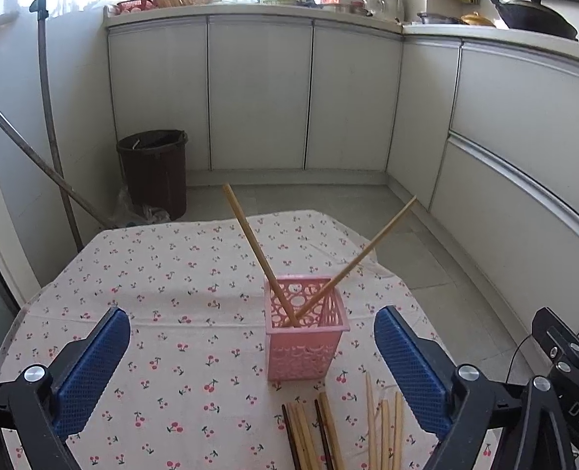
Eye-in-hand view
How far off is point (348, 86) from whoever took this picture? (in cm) 112.8 cm
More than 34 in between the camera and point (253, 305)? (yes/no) no
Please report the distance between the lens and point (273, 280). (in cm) 31.2 cm
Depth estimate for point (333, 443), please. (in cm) 25.2 cm
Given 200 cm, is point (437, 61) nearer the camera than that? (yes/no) yes
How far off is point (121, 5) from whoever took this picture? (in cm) 81.8 cm
